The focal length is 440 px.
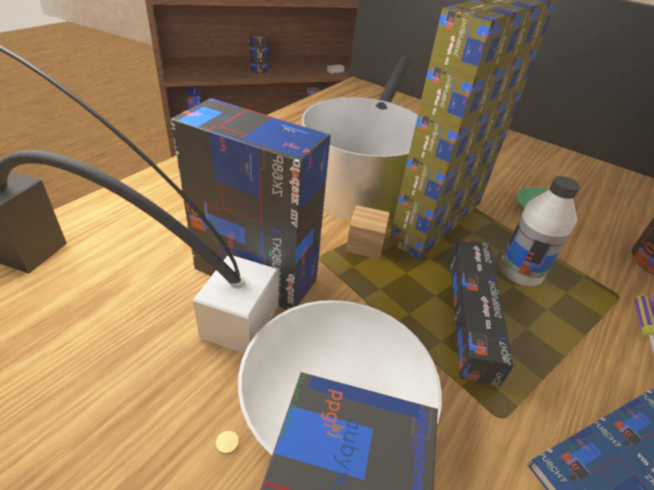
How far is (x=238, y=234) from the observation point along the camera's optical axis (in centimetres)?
48.8

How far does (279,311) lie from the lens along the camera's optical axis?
0.526 metres

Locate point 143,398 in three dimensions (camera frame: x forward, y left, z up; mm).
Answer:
(429, 179, -150)

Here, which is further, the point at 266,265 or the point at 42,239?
the point at 42,239

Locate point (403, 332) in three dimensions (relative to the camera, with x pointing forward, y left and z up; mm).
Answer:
(468, -82, -94)

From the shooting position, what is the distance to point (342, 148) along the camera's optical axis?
800 millimetres

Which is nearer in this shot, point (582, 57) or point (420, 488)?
point (420, 488)

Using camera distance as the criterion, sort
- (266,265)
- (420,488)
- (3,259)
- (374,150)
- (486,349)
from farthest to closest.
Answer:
(374,150) → (3,259) → (266,265) → (486,349) → (420,488)

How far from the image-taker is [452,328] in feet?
1.725

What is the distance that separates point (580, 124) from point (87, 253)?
0.920 metres

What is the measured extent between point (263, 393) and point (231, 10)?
4.894 feet

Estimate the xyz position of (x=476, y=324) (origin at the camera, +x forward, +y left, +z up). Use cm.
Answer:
(48.2, -16.4, -8.7)

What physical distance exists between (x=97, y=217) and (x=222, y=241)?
300mm

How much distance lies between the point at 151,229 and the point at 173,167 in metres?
0.165

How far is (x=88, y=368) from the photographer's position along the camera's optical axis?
0.448m

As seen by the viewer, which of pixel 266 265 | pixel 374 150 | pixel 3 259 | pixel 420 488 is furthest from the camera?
pixel 374 150

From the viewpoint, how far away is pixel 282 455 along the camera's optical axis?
19.8cm

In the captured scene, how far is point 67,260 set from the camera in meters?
0.561

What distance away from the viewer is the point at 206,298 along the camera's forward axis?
44.6 cm

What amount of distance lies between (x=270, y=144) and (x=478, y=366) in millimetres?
307

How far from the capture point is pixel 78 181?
2.200m

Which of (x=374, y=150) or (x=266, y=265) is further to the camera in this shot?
(x=374, y=150)

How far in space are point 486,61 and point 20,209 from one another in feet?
1.758
